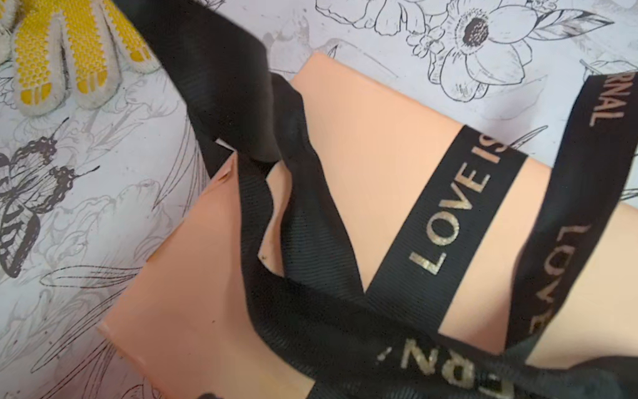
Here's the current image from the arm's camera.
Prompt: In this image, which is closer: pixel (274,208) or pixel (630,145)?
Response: Pixel (630,145)

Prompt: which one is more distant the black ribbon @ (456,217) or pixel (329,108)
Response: Pixel (329,108)

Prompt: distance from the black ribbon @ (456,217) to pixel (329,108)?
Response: 6.5 cm

